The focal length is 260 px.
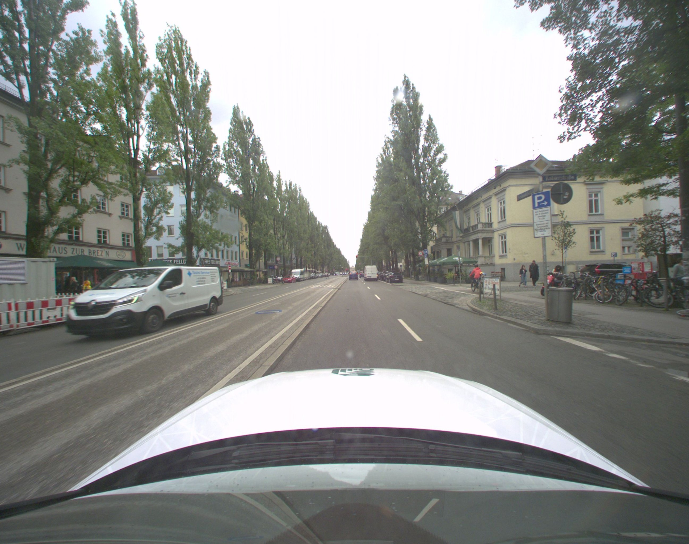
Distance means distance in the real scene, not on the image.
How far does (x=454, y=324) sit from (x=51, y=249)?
20.5 meters

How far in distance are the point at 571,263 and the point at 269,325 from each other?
30.6m

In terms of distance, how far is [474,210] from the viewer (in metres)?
33.8

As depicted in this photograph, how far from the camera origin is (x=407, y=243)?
37.1 m

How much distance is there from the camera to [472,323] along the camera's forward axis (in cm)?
727

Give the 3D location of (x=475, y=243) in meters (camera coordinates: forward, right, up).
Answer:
(33.79, 16.57, 3.52)

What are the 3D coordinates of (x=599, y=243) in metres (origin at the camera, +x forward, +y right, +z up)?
(25.93, 25.18, 2.68)

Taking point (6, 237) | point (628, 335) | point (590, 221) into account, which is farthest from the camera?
point (590, 221)

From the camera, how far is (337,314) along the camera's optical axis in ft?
30.3

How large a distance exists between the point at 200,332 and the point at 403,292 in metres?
14.0

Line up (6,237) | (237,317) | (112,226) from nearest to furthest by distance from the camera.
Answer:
(237,317)
(6,237)
(112,226)

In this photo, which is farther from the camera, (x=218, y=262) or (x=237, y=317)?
(x=218, y=262)

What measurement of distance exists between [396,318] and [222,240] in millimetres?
22876

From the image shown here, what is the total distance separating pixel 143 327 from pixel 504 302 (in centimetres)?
1257

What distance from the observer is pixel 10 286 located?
8.48 m

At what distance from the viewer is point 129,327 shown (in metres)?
7.04

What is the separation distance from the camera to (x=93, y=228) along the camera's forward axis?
878 inches

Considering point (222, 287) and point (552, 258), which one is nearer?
point (222, 287)

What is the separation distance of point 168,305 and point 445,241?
3990 centimetres

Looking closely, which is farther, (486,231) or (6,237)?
(486,231)

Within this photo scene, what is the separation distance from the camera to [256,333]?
6097 mm

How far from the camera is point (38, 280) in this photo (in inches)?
365

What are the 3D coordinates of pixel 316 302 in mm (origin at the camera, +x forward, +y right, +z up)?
(12285, -1577, -1493)
